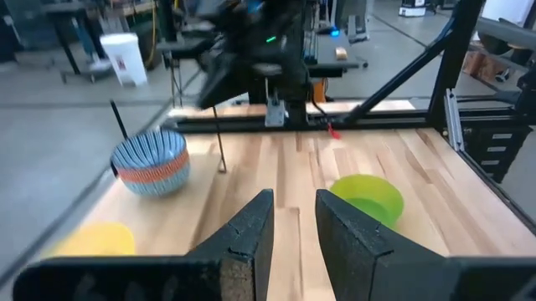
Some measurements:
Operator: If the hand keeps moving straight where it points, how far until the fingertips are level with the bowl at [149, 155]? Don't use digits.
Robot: thirty-six centimetres
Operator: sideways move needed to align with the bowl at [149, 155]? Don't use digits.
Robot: left by twenty-three centimetres
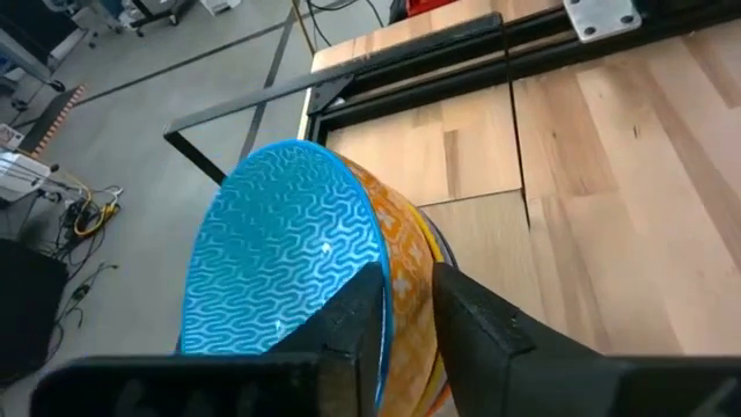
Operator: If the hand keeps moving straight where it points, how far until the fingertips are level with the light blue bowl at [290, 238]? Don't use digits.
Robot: six centimetres
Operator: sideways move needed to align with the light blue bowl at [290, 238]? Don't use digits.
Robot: left by five centimetres
